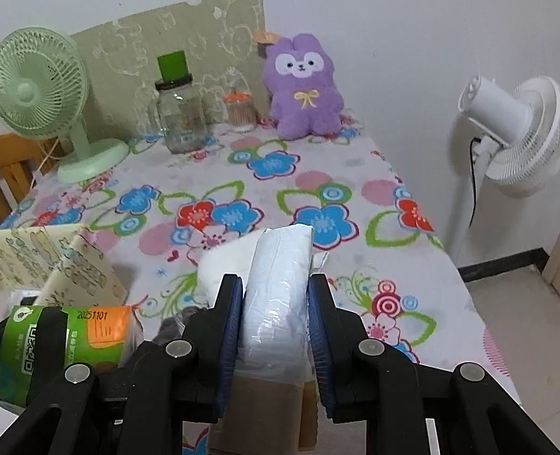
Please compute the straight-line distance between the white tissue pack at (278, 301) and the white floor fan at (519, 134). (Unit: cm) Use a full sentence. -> The distance from the white tissue pack at (278, 301) to the white floor fan at (519, 134) is 69.2 cm.
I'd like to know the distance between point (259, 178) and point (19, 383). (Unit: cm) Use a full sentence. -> The actual distance between point (259, 178) and point (19, 383) is close to 42.3 cm.
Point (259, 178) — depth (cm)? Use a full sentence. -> The distance between the lens and point (259, 178) is 48.7 cm.
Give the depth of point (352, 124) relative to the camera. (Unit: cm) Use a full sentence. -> Relative to the camera, point (352, 124) sits at a depth of 61.4 cm.
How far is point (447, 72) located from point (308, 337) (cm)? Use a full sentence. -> Going straight from point (447, 72) to point (308, 337) covers 78.1 cm.
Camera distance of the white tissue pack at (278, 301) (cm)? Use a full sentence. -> Seen from the camera, the white tissue pack at (278, 301) lies at a depth of 11.1 cm.
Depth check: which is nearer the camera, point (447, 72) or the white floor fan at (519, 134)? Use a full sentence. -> Depth-wise, of point (447, 72) and the white floor fan at (519, 134), the nearer is the white floor fan at (519, 134).
